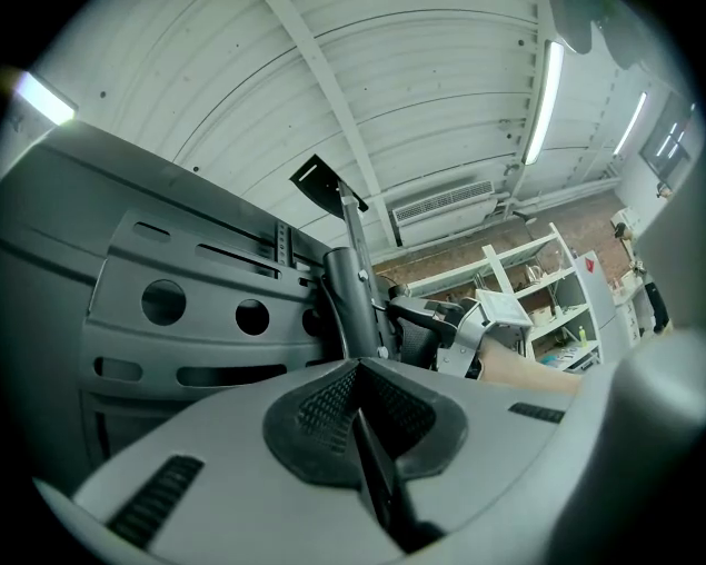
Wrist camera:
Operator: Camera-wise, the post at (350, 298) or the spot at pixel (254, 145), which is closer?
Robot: the post at (350, 298)
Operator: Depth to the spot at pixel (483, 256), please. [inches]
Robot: 81.8 inches
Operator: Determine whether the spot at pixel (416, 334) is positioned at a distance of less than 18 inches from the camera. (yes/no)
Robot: yes
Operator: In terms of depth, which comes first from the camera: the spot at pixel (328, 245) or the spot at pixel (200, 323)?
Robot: the spot at pixel (200, 323)
